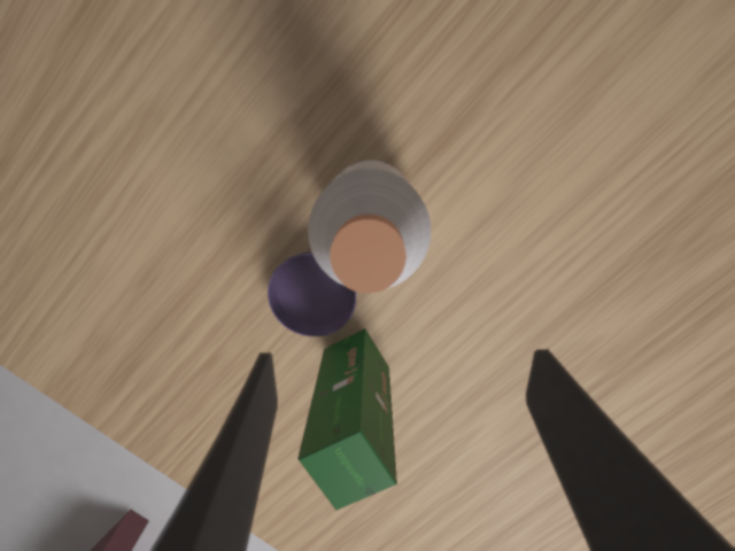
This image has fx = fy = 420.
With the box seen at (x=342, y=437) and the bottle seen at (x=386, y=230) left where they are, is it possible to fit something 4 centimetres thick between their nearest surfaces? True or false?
true

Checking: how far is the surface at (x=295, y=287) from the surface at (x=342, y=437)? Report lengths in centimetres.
14

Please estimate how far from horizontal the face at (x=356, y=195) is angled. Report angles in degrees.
59

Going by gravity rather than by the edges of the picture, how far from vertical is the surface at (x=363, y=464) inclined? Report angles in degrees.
90

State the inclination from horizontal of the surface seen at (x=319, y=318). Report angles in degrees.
1

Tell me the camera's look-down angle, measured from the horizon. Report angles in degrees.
72

